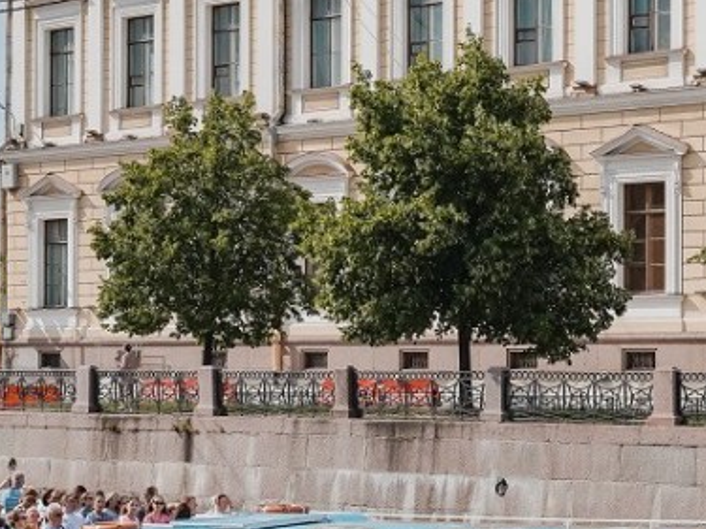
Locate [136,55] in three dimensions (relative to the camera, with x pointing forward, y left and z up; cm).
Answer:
(4506, 468, 452)

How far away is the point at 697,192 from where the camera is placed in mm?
36048

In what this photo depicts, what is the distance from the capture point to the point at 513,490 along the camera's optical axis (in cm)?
2931

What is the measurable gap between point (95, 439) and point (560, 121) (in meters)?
10.3

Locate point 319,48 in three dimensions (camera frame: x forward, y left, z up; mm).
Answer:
(41870, 676, 4365)

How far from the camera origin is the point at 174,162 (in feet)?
120

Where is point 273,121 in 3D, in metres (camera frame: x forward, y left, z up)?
(41.89, 1.59, 2.89)

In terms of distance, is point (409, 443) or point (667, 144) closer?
point (409, 443)

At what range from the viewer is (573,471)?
28669 mm

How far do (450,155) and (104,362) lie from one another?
15.1 m

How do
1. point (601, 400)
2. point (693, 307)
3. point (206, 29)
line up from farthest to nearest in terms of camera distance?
point (206, 29)
point (693, 307)
point (601, 400)

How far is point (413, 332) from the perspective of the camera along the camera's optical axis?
32.4 meters

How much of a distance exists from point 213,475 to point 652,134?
10.0m

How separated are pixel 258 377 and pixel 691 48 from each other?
9.68m

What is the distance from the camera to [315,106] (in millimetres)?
41622

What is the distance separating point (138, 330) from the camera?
3781 cm

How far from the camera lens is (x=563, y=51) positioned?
38051mm

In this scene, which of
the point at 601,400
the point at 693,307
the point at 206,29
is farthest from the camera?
the point at 206,29

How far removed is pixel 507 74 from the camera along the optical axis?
1343 inches

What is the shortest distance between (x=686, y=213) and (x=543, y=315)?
17.9ft

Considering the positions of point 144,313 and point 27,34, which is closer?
point 144,313

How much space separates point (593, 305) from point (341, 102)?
10.4 metres
